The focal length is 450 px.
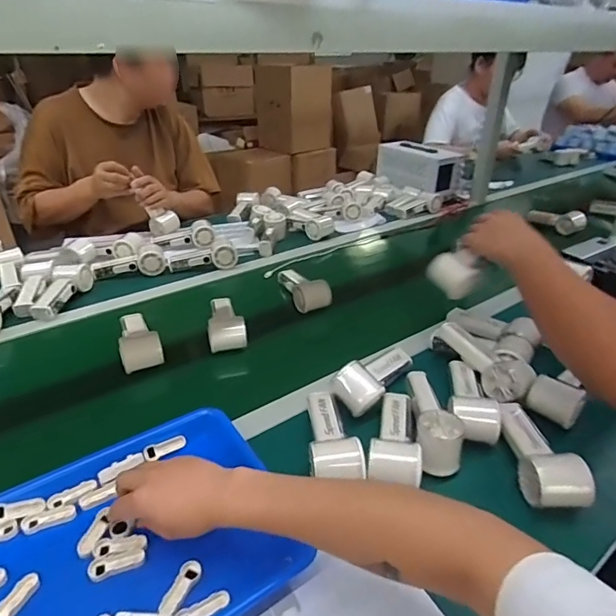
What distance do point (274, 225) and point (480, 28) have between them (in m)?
0.681

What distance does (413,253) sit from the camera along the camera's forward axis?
1553mm

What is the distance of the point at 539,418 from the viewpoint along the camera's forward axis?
61.5 cm

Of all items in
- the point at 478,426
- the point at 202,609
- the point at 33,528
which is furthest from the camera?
the point at 478,426

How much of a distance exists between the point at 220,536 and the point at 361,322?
0.514m

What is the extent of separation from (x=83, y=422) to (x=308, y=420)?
0.353m

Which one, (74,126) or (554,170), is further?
(554,170)

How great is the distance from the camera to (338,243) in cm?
115.5

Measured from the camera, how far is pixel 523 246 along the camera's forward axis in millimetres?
559

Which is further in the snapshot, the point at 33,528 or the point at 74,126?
the point at 74,126

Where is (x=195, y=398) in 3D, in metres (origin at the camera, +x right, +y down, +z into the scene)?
(-0.185, 0.150, 0.735)

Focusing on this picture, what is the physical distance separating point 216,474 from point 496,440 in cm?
36.0

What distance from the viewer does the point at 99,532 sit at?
461 mm

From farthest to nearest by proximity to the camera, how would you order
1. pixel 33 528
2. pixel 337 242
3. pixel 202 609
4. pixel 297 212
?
pixel 297 212
pixel 337 242
pixel 33 528
pixel 202 609

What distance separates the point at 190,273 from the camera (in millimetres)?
1013

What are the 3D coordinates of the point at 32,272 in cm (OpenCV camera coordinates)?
(-56.2, -7.3, 91.0)

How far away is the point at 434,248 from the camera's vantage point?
1467mm

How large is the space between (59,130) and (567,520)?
1351 millimetres

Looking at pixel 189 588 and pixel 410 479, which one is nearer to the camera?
pixel 189 588

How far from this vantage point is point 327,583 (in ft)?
1.391

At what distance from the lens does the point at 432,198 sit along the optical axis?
1350mm

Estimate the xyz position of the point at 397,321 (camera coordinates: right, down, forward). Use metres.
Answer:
(0.174, 0.027, 0.870)

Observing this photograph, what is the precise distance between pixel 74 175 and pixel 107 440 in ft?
2.684
